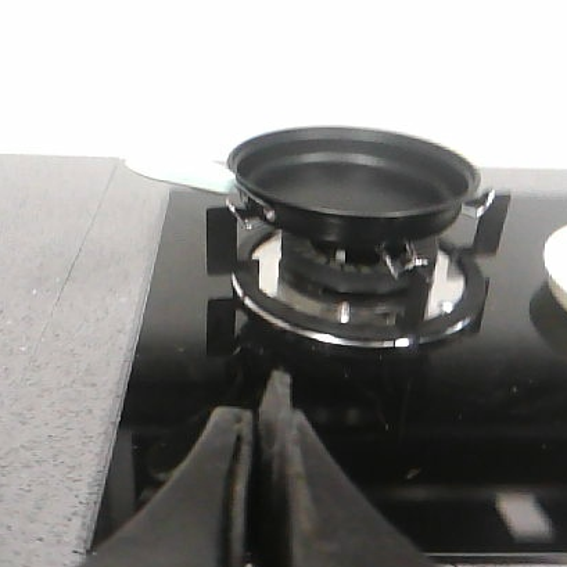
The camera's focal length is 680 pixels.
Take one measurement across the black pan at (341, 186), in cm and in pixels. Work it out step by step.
True size ~ 15.1 cm
Edges: (239, 187), (477, 187)
Apparent size = 477 - 239 = 238 px
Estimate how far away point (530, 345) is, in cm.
43.4
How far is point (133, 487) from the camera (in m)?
0.321
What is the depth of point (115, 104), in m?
0.697
